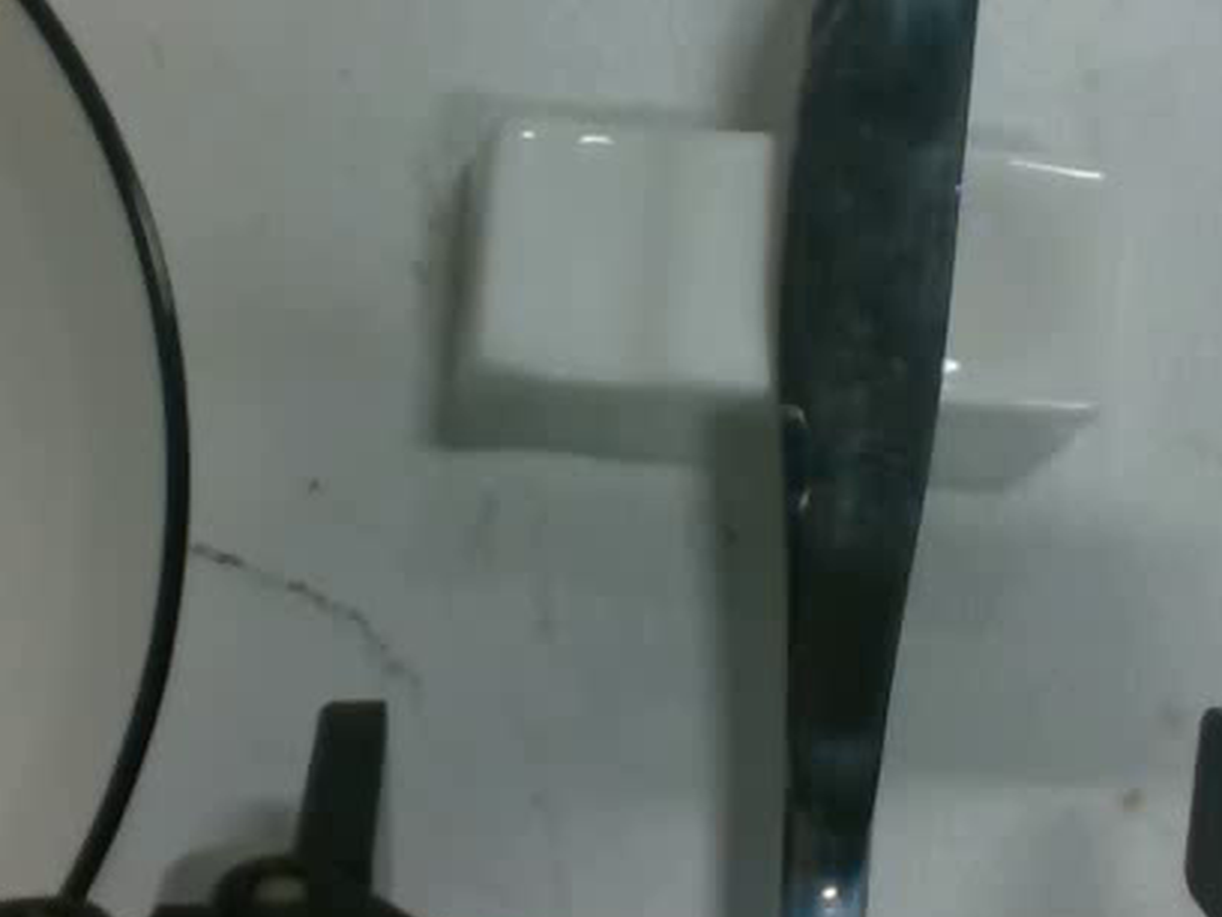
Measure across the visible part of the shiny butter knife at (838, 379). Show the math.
Physical size ≈ 1.7 cm
Endpoints: (780, 374), (941, 388)
Apparent size = √((941 − 780)² + (388 − 374)²) = 162 px
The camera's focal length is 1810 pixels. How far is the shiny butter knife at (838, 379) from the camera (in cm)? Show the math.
Distance from the camera = focal length × physical size ÷ apparent size = 1810 × 1.7 ÷ 162 = 19.0 cm
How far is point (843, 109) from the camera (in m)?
0.193
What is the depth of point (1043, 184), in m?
0.205
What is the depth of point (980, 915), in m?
0.207
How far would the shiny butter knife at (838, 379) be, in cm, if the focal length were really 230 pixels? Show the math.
Distance from the camera = focal length × physical size ÷ apparent size = 230 × 1.7 ÷ 162 = 2.4 cm
